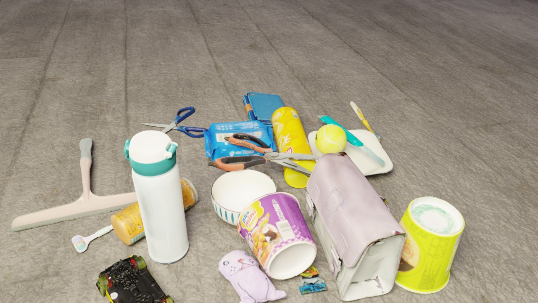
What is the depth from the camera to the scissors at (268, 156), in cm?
74.4
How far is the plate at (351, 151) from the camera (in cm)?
84.6
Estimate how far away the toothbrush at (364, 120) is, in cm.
98.5
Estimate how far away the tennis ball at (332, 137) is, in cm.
80.4
